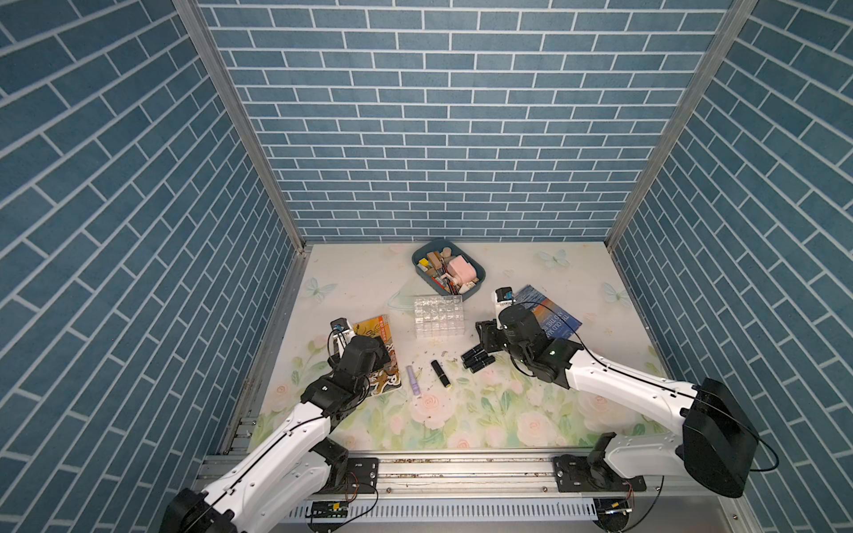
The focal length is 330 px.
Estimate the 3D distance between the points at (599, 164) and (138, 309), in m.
1.200
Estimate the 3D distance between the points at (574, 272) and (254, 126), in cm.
111.2
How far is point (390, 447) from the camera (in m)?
0.794
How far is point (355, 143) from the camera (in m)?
0.966
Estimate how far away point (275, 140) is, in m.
0.951
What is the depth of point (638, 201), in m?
1.108
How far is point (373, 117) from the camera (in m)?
0.906
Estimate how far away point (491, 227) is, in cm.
121.7
